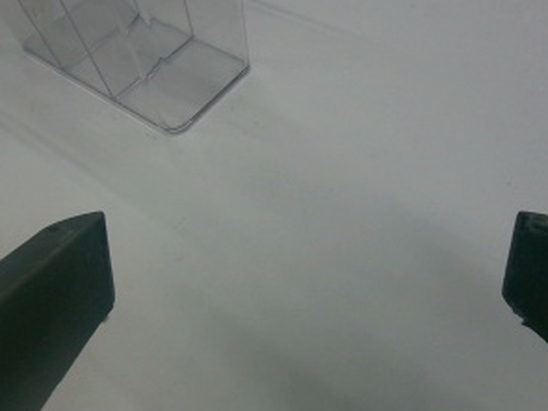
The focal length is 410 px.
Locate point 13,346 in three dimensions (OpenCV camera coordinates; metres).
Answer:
(-0.039, 0.021, 0.061)

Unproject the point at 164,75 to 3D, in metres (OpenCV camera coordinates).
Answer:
(-0.058, -0.069, 0.211)

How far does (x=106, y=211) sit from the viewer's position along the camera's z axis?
0.550 ft

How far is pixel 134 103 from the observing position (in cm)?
20.0

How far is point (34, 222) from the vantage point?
166 mm

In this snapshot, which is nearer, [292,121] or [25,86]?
[292,121]

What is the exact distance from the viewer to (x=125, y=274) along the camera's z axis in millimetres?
152

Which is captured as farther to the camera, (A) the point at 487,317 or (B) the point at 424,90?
(B) the point at 424,90

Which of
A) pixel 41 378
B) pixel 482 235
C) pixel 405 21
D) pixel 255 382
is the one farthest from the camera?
pixel 405 21

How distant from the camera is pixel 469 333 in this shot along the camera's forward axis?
0.14 m

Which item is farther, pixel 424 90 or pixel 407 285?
pixel 424 90

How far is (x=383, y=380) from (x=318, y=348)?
0.074 feet

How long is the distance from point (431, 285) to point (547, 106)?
4.35 inches

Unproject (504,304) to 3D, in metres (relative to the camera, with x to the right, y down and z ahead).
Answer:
(0.080, 0.034, 0.140)

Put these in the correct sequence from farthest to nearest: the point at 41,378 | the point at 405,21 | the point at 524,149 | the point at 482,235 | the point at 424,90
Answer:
the point at 405,21 → the point at 424,90 → the point at 524,149 → the point at 482,235 → the point at 41,378

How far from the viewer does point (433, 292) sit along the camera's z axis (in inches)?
5.66

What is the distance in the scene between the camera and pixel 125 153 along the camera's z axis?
18.4 cm

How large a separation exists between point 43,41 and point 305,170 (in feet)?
0.52

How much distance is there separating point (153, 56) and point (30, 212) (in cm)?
10.1

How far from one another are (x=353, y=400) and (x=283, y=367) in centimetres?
2.4

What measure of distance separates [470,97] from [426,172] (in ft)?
0.17

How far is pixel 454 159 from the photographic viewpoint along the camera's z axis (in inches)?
6.86

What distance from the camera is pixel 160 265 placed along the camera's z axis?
0.504ft
